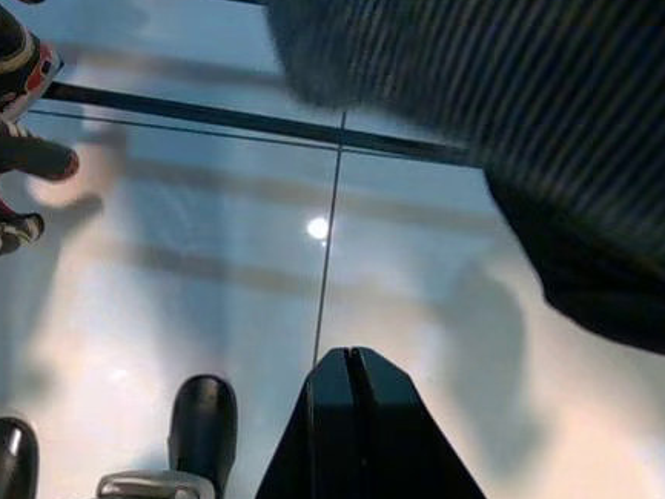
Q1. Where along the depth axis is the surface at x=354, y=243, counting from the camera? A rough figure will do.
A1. The surface at x=354, y=243 sits about 70 cm away.

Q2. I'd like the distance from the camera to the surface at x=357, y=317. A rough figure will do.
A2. 69 cm or so.

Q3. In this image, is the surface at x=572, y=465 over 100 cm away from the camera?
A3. Nope

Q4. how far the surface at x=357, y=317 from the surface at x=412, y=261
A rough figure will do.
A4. Close to 9 cm.

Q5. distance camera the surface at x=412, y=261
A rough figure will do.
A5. Maybe 71 cm.

